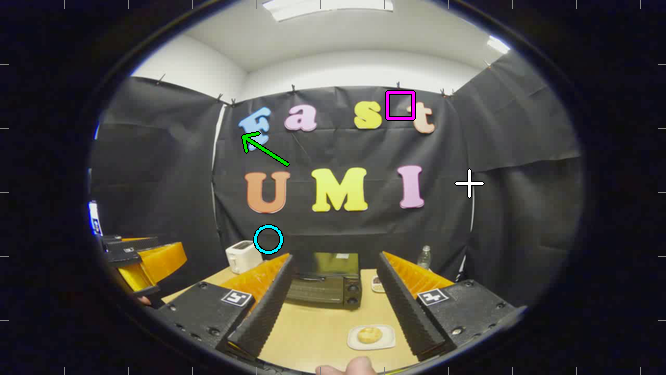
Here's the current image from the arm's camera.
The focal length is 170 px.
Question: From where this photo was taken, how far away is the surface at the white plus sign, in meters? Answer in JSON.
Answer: {"result_m": 0.874}

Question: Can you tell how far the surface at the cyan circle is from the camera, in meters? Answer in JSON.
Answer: {"result_m": 0.986}

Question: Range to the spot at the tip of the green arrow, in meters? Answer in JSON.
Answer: {"result_m": 0.957}

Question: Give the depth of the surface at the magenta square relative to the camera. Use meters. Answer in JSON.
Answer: {"result_m": 1.035}

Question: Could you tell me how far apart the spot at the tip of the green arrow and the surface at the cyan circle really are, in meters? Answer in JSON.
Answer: {"result_m": 0.810}

